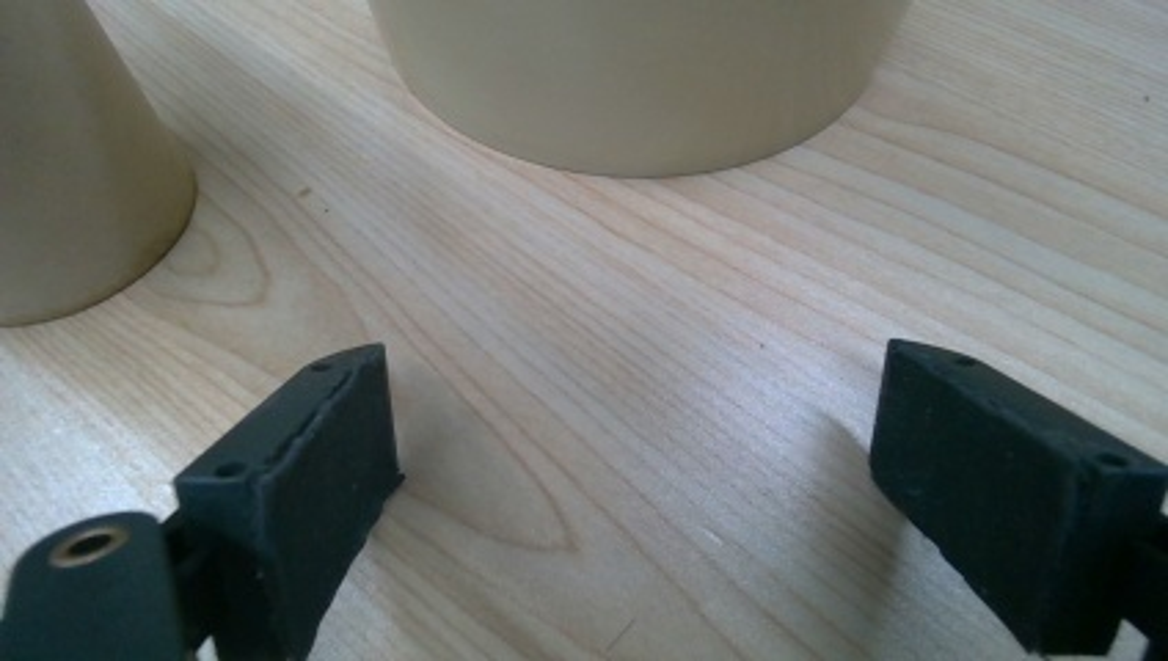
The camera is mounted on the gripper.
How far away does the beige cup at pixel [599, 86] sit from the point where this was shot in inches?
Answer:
Its depth is about 4.5 inches.
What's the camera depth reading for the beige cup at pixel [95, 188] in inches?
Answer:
4.1 inches, roughly.
